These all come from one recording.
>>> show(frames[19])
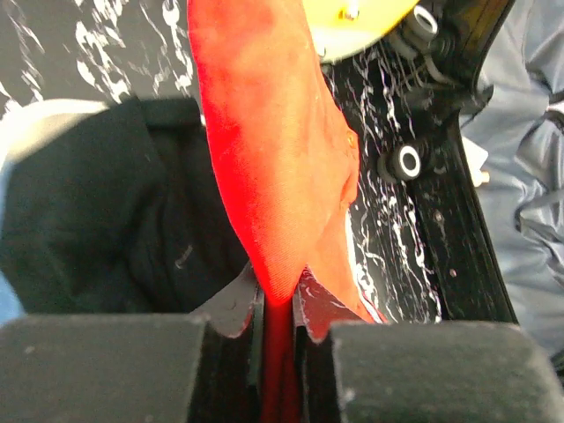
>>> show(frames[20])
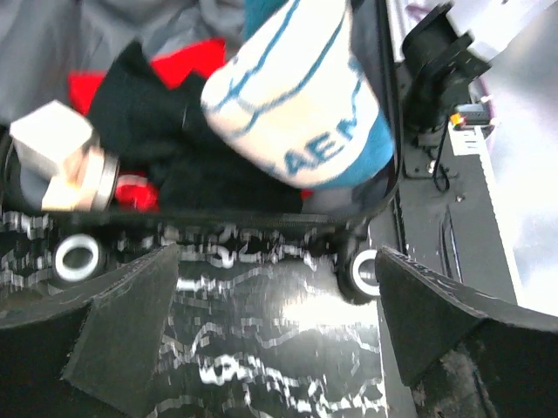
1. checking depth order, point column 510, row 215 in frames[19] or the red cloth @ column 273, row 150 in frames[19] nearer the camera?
the red cloth @ column 273, row 150 in frames[19]
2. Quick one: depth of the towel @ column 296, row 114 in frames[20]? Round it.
22 cm
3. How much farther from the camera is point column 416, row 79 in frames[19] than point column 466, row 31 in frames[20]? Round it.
24 cm
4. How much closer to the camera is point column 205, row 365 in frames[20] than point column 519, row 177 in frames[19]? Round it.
36 cm
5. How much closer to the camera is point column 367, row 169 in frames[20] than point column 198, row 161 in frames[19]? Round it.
6 cm
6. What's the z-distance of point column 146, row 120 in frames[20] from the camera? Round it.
33 cm
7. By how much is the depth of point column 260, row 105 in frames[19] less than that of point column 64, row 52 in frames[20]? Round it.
30 cm
